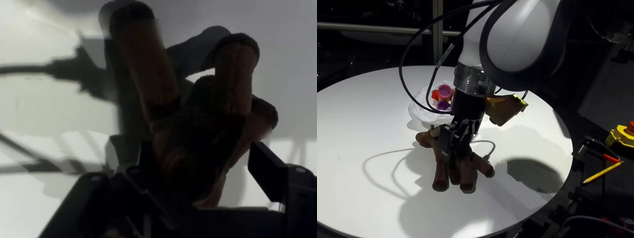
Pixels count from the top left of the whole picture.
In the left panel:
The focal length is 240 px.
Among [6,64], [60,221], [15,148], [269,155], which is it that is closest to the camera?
[60,221]

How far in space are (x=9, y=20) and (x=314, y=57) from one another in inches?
9.47

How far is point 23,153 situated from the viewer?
19.1 cm

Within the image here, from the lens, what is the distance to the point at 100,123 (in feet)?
0.641

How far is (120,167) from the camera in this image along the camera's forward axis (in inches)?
8.45

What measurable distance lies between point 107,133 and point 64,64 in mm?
63

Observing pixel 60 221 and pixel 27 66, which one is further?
pixel 27 66

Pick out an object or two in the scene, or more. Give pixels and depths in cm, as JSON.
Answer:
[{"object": "brown plush animal", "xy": [156, 66], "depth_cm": 15.2}]

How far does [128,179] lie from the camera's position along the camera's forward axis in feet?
0.376

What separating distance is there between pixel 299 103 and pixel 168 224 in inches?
8.04

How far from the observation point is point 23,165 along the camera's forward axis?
19.5 cm

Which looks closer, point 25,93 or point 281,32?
point 25,93

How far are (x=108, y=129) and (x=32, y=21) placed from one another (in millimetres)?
93

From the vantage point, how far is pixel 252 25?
0.626ft

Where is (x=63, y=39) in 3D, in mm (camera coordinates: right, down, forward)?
(-66, -54, 167)

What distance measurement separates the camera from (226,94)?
14.7cm

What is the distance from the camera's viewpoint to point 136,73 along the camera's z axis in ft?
0.506

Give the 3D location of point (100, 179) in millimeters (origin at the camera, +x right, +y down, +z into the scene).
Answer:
(-27, 28, 111)
